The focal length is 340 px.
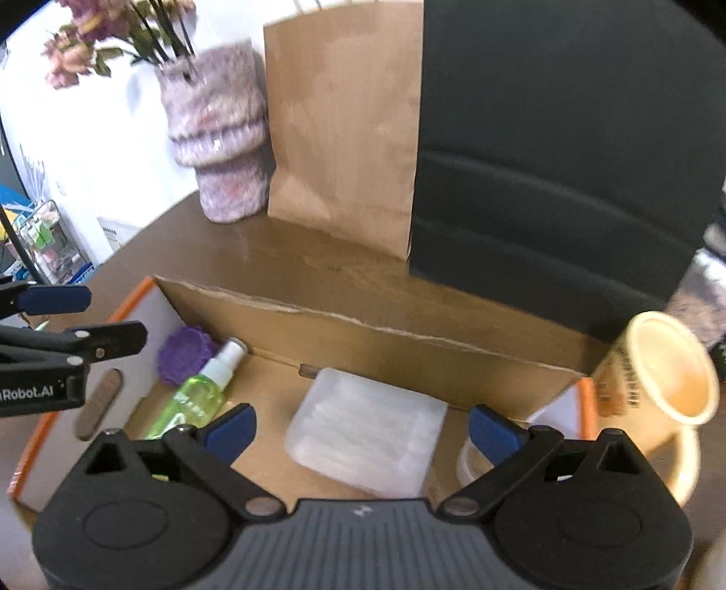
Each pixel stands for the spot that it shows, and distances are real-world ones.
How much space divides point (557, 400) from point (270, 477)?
193mm

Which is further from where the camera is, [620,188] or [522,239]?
[522,239]

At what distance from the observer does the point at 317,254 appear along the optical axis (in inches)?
14.19

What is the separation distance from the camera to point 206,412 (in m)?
0.216

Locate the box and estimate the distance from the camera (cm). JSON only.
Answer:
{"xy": [409, 341], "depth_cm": 19.5}

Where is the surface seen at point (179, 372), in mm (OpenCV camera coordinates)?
(-146, 36, 237)

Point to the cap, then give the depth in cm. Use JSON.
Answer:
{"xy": [186, 354], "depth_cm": 24.6}

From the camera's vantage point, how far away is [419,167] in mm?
255

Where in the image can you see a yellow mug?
(663,372)

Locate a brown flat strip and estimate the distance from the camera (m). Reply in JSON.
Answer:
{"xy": [100, 404], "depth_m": 0.199}

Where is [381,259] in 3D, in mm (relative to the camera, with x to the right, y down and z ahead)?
(18, -71, 349)

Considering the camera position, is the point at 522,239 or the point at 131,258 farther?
the point at 131,258

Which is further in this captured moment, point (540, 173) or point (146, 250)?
point (146, 250)

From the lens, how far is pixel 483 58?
0.552 feet

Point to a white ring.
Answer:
(470,459)

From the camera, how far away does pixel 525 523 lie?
4.8 centimetres

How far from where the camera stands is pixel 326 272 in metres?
0.340

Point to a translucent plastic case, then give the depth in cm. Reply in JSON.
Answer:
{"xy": [368, 431], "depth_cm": 18.5}

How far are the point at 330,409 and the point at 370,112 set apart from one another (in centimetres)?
26.0

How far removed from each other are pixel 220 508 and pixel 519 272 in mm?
286

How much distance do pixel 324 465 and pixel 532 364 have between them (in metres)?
0.132

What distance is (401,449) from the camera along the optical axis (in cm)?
17.7

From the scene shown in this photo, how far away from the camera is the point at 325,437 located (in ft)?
0.608
